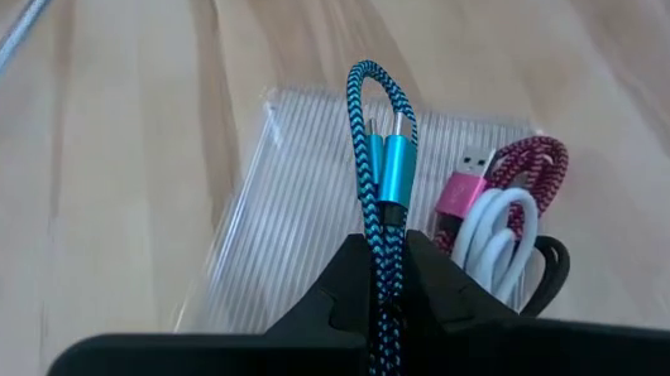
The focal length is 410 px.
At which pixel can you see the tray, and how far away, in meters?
[291, 220], 0.171 meters

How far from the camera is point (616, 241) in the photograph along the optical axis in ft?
0.518

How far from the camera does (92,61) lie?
0.702 feet

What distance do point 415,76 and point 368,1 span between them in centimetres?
5.4

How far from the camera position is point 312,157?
182 millimetres

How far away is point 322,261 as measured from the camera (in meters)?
0.163

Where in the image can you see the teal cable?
(378, 143)

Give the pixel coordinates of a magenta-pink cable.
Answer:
[529, 167]

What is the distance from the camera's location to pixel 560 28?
19.8 centimetres

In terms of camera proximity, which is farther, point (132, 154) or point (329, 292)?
point (132, 154)

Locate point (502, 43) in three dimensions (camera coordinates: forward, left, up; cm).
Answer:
(19.7, -8.2, 7.1)

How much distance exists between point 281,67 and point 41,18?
5.91 inches

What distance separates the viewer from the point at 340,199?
6.81 inches

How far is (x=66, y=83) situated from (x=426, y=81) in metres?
0.185

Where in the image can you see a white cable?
(498, 223)

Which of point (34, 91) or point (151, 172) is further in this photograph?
point (34, 91)

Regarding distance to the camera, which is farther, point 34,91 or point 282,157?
point 34,91

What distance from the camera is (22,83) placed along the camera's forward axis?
0.212 meters

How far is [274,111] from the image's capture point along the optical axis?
0.192 meters

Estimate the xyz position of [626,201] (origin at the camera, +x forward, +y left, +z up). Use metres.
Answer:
(0.164, -0.118, -0.005)

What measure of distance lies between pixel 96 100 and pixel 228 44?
0.238ft
